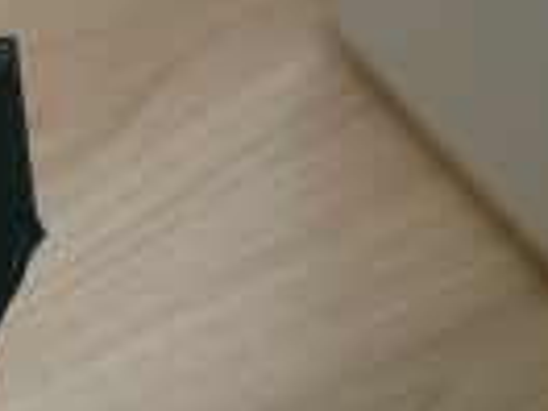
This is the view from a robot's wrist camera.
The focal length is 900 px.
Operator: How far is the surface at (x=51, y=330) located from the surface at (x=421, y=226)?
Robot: roughly 4.1 inches
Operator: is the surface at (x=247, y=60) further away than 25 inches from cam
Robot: no
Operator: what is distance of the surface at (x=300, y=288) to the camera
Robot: Roughly 9.6 inches.
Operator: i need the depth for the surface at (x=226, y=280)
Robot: The camera is 9.6 inches from the surface at (x=226, y=280).
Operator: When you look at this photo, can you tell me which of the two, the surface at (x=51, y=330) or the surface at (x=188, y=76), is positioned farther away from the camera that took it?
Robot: The surface at (x=188, y=76), it's more distant.
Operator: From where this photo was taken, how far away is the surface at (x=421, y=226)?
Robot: 10.1 inches, roughly.
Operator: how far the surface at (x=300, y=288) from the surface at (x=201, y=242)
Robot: roughly 1.2 inches
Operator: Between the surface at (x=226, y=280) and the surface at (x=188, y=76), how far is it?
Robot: It comes to 3.0 inches.
